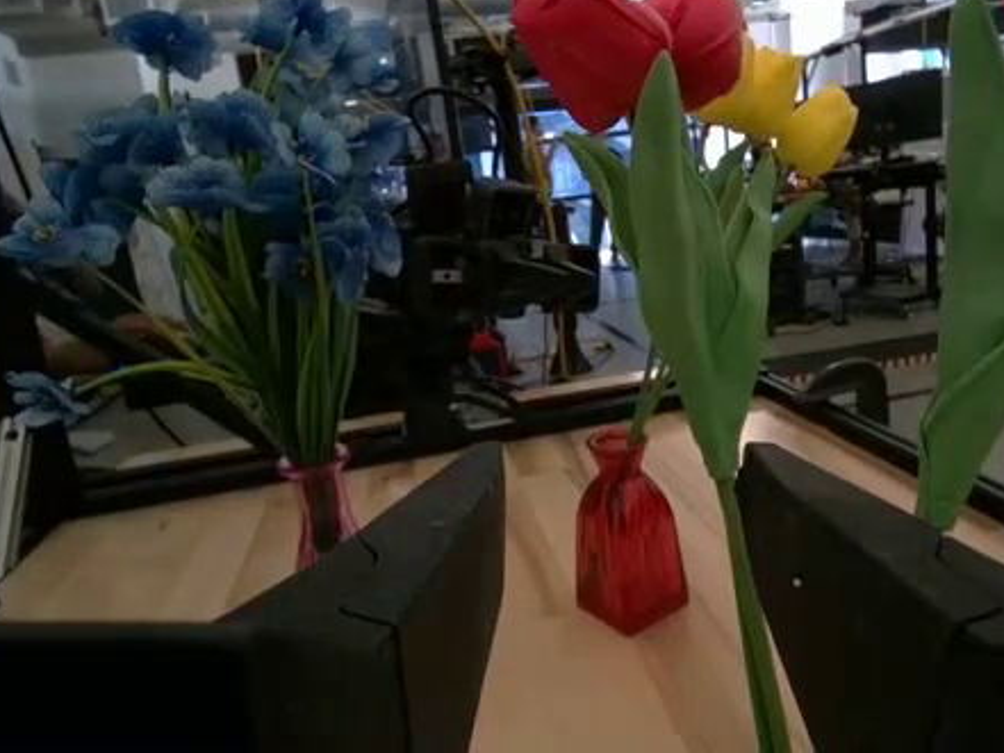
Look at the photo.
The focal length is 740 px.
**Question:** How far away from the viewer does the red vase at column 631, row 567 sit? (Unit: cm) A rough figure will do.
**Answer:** Estimated at 42 cm.

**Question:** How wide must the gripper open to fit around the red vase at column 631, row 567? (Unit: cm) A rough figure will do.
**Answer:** Something like 6 cm.

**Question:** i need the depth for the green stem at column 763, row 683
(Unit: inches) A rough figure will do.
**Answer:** Estimated at 7 in.

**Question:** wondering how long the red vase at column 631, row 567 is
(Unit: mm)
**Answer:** 114 mm, roughly.

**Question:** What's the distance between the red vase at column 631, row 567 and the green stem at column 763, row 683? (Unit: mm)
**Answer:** 250 mm

